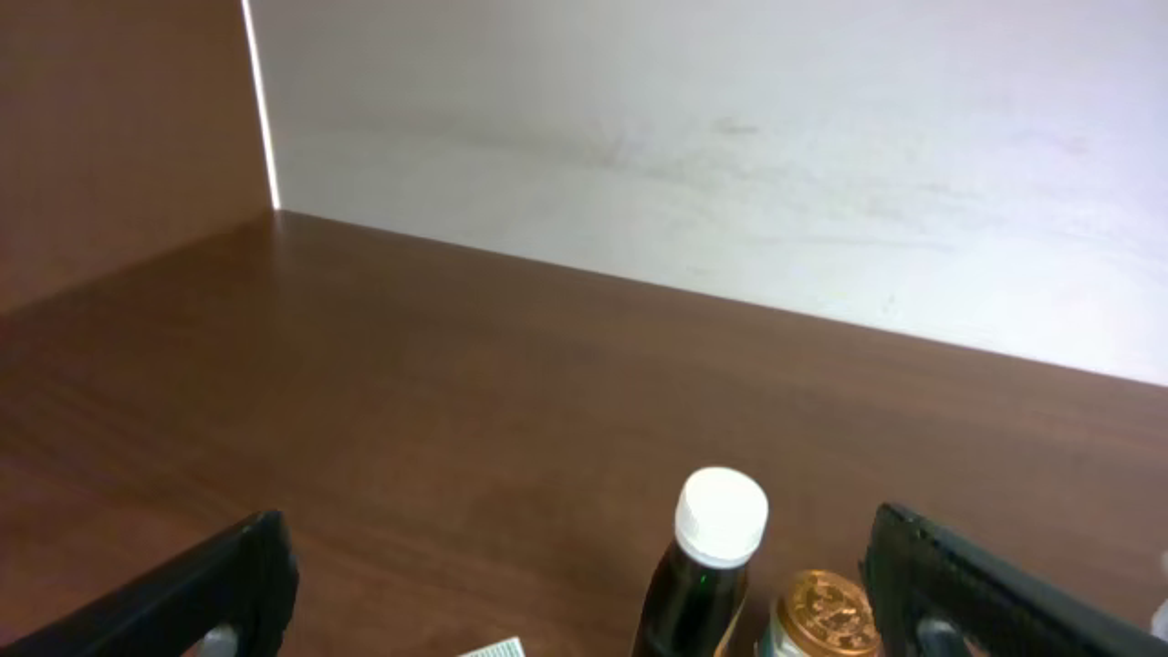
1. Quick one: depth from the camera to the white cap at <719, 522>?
20.0 centimetres
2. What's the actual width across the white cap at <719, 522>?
3.0 centimetres
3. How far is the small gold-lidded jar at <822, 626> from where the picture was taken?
23.2 centimetres
